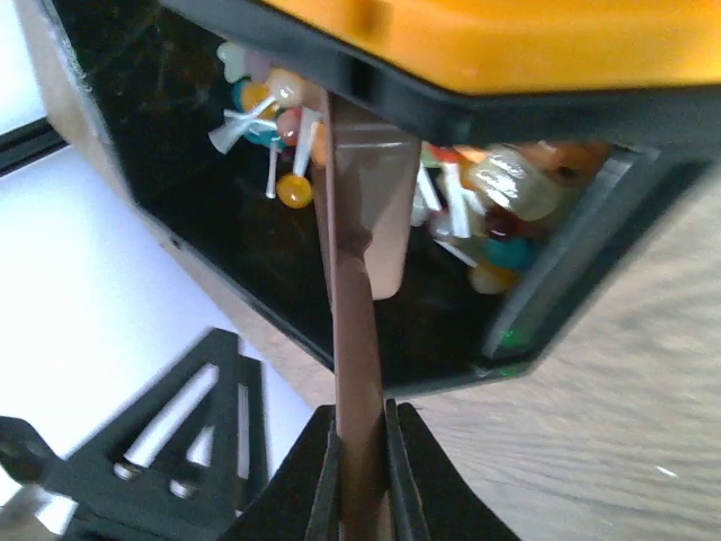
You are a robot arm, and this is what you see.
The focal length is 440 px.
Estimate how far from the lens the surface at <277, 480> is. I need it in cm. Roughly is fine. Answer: About 6 cm.
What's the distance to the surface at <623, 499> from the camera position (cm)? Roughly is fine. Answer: About 23 cm.
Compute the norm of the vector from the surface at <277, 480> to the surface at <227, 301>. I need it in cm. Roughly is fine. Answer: About 43 cm.
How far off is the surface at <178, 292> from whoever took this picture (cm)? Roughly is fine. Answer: About 54 cm.
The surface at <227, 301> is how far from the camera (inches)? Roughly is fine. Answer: About 18 in.
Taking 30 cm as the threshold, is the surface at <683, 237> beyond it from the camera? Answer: No.
